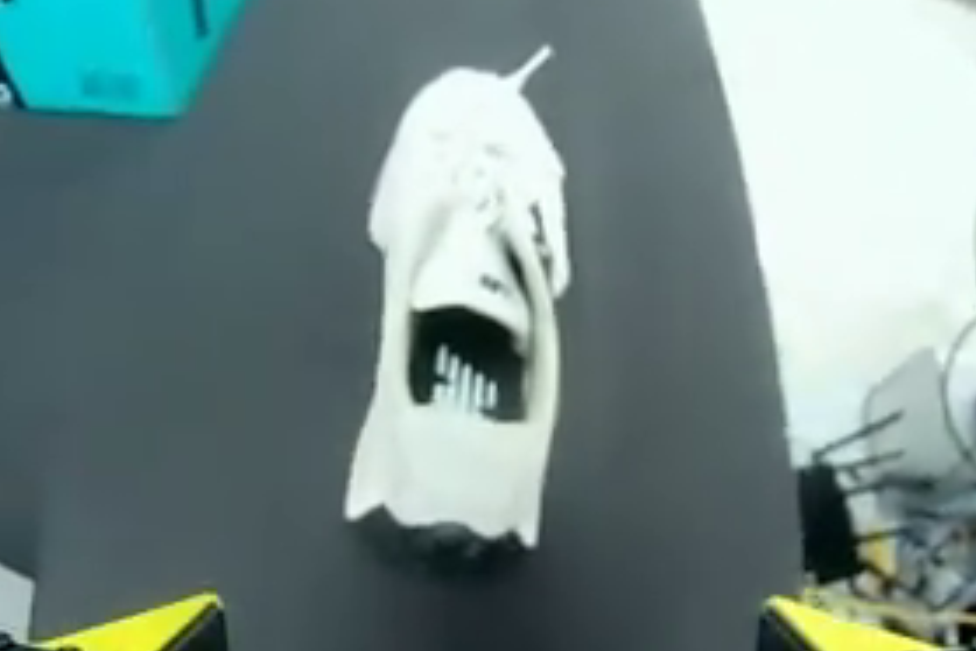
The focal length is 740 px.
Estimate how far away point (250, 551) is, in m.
0.331
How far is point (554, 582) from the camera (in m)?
0.349
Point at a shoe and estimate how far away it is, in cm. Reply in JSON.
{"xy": [470, 194], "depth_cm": 35.3}
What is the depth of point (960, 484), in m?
0.962
